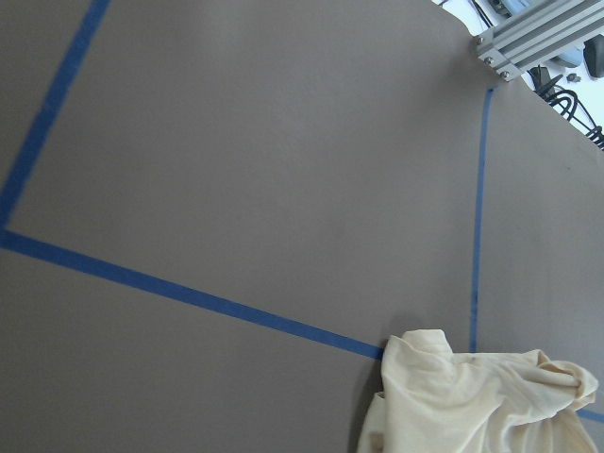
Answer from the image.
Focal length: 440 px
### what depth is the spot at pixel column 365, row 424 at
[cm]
The spot at pixel column 365, row 424 sits about 33.7 cm away.

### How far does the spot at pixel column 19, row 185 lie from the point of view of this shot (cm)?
Estimated at 24.8 cm.

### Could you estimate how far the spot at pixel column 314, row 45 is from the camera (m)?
The camera is 0.395 m from the spot at pixel column 314, row 45.

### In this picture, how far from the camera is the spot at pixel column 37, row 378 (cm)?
Maybe 23.5 cm.

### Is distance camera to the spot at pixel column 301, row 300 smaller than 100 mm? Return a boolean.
false

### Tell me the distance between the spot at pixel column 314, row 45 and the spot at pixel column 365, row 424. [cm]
That's roughly 32.2 cm.

